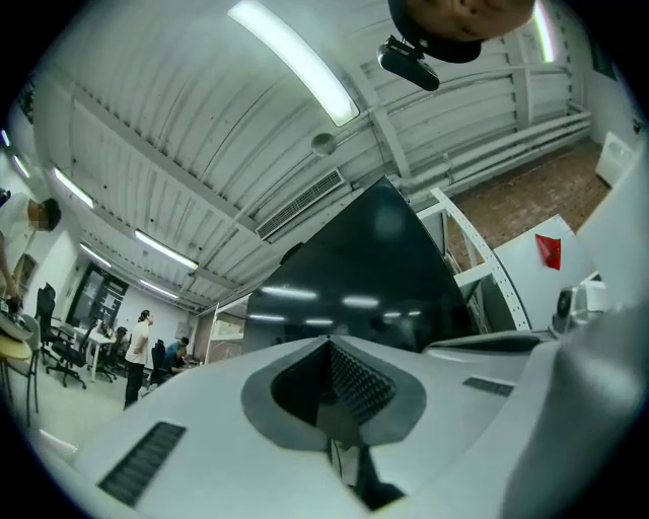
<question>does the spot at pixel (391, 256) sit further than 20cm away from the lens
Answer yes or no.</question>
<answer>Yes.</answer>
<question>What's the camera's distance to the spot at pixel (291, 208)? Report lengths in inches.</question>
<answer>62.6in or so.</answer>
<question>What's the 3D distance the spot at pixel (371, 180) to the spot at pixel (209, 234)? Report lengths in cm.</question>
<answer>That's roughly 250.4cm.</answer>
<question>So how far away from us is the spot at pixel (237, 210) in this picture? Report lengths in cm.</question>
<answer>About 178.5cm.</answer>
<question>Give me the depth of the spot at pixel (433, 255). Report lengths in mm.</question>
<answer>The camera is 264mm from the spot at pixel (433, 255).</answer>
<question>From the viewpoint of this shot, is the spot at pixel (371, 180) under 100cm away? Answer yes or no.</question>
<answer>No.</answer>
